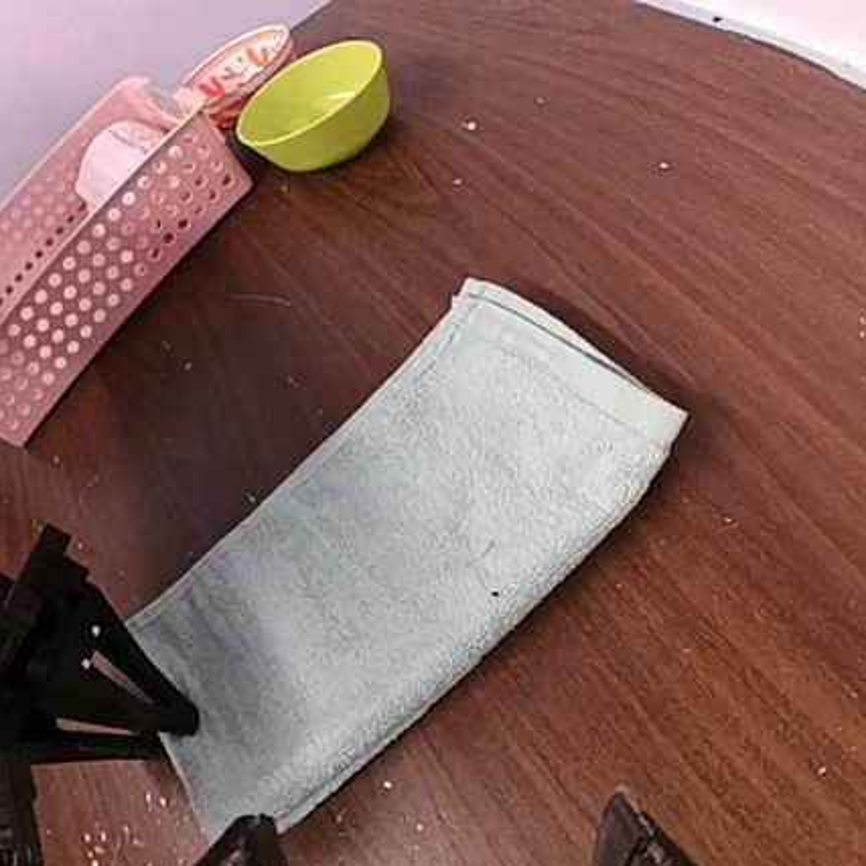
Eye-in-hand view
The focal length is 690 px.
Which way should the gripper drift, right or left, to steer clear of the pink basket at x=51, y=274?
right
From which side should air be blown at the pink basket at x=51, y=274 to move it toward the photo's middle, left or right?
left
